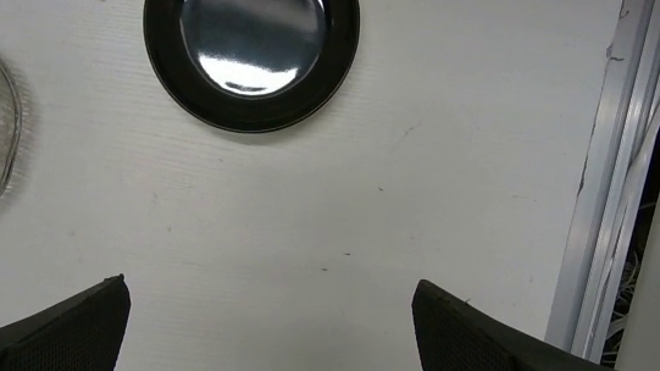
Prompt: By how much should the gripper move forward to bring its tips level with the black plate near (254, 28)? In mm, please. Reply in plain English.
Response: Only counting the approach direction, the black plate near (254, 28) is forward of the fingertip plane by 248 millimetres.

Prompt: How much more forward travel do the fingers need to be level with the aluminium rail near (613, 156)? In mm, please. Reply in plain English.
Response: Looking down the gripper's axis, the fingertips are behind the aluminium rail near (613, 156) by 212 millimetres.

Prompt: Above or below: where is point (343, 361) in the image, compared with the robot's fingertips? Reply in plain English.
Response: Point (343, 361) appears below the robot's fingertips in the image.

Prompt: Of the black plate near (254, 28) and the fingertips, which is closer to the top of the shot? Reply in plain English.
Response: The black plate near (254, 28) is closer to the top edge than the fingertips.

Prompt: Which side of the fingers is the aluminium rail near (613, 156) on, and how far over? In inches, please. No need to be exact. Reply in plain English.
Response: The arm's lateral step to align the jaws with the aluminium rail near (613, 156) is 10 inches to the right.

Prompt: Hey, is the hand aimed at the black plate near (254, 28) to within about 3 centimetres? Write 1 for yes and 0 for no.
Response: 0

